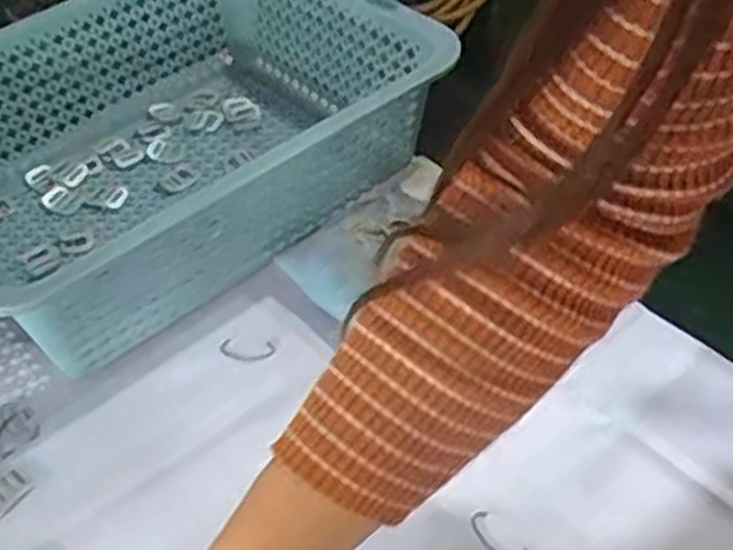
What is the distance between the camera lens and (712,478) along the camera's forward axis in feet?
1.631

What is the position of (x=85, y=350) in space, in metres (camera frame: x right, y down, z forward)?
(-0.184, 0.049, 0.541)

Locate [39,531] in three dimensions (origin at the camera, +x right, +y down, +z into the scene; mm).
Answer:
(-193, 151, 481)

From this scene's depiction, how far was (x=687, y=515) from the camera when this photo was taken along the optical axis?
0.481 metres

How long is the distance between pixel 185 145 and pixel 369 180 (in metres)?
0.188

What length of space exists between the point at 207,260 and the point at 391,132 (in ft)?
0.568

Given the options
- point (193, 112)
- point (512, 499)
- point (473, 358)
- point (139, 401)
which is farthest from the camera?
point (193, 112)

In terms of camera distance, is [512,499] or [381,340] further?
[512,499]

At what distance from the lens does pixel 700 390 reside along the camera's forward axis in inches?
21.37

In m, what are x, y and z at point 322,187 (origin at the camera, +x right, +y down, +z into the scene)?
(-0.033, -0.063, 0.620)

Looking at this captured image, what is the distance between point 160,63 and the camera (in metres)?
0.779

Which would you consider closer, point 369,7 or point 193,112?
point 369,7

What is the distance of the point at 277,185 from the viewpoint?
570mm

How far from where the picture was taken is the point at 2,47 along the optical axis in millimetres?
667

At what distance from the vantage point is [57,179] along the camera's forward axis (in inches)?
28.03

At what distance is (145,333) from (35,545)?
15.9cm

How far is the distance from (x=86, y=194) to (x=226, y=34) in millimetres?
215

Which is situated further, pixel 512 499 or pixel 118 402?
pixel 118 402

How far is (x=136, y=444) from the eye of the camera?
1.716 feet

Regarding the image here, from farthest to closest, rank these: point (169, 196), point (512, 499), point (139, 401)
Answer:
point (169, 196) → point (139, 401) → point (512, 499)

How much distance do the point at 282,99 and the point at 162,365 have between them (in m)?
0.318

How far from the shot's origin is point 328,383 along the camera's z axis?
34.4 cm

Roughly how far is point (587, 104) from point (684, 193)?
5.1 centimetres
